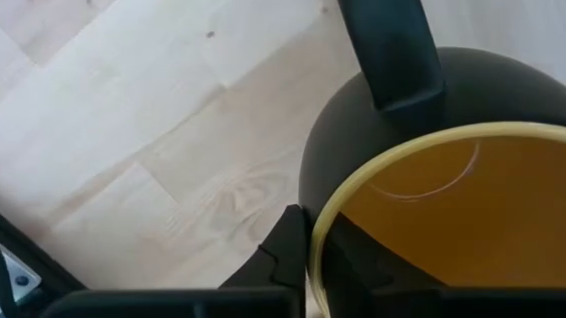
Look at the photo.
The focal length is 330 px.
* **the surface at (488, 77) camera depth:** 0.083 metres
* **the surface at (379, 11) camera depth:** 0.077 metres
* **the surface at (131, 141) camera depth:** 0.253 metres
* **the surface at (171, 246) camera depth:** 0.281 metres
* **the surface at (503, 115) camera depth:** 0.070 metres
